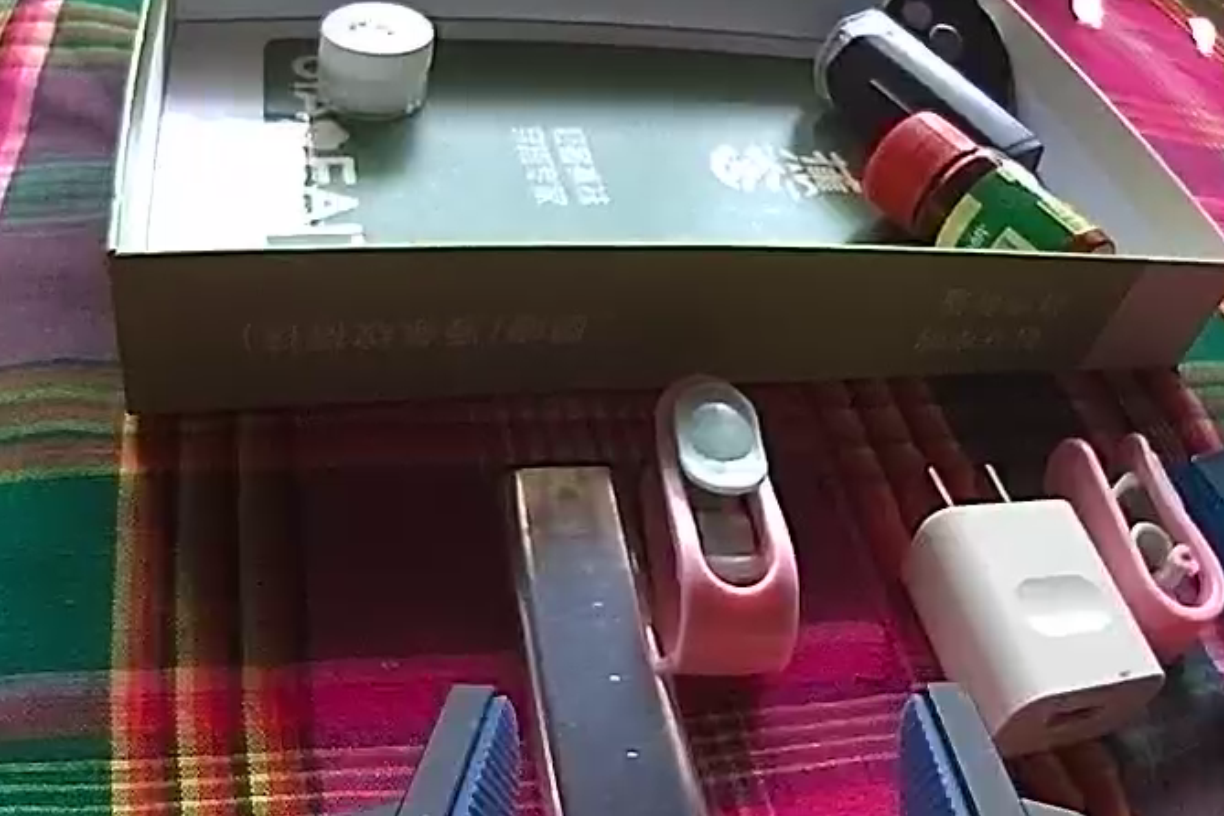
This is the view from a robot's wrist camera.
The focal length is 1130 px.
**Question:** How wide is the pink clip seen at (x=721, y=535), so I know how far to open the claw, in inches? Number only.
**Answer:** 0.8

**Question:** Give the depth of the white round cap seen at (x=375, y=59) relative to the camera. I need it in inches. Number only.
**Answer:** 9.5

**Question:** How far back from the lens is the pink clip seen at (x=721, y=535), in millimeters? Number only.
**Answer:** 176

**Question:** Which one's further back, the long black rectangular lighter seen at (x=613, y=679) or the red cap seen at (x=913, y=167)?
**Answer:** red cap

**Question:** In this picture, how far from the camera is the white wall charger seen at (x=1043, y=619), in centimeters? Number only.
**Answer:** 17.6

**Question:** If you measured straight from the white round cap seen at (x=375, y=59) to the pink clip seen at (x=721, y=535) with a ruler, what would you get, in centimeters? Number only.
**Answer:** 14.2

